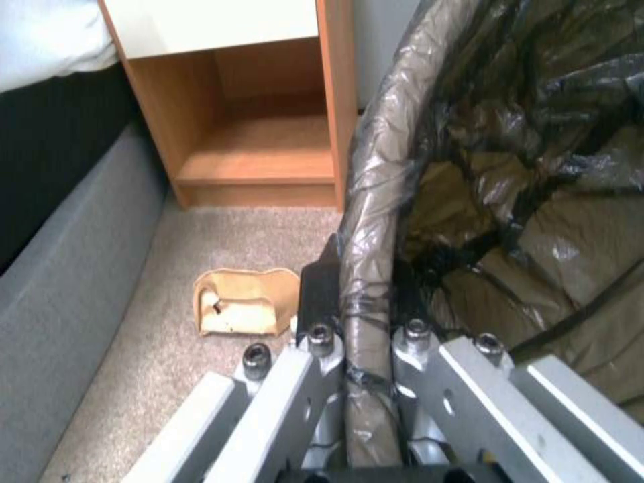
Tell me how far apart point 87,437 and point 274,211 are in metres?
0.457

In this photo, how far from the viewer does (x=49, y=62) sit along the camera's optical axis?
0.485 meters

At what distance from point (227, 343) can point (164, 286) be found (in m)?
0.190

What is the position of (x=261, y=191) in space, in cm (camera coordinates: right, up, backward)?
(-14.2, 9.6, -77.7)

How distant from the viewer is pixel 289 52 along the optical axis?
2.951ft

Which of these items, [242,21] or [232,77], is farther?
[232,77]

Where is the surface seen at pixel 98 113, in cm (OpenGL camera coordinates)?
(-40.4, 18.1, -59.7)

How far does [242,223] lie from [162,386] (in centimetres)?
30.6

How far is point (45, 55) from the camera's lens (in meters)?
0.480

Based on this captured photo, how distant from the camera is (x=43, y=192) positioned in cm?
50.6

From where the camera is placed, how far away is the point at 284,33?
0.519 meters

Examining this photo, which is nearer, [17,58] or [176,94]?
[17,58]

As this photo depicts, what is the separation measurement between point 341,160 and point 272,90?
0.398 meters

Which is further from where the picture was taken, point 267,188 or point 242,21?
point 267,188

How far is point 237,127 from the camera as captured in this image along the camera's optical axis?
0.884 meters

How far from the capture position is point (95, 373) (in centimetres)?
57.8

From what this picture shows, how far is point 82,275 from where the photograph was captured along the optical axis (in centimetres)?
55.4

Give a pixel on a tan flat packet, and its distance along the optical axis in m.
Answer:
(244,302), 0.575 m
